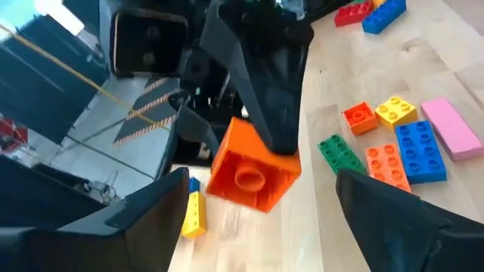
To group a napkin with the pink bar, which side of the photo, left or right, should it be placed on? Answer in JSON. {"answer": "right"}
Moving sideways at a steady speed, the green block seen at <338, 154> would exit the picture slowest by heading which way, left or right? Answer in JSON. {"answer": "left"}
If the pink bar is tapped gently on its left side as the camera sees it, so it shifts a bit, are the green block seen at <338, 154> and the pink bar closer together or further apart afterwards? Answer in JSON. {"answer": "further apart"}
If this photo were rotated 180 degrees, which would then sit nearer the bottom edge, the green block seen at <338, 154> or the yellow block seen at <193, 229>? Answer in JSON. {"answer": "the green block"}
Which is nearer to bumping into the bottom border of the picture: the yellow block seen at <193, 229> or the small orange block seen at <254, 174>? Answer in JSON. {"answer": "the yellow block"}
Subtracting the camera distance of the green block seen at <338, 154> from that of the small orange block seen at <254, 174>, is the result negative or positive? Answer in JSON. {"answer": "negative"}
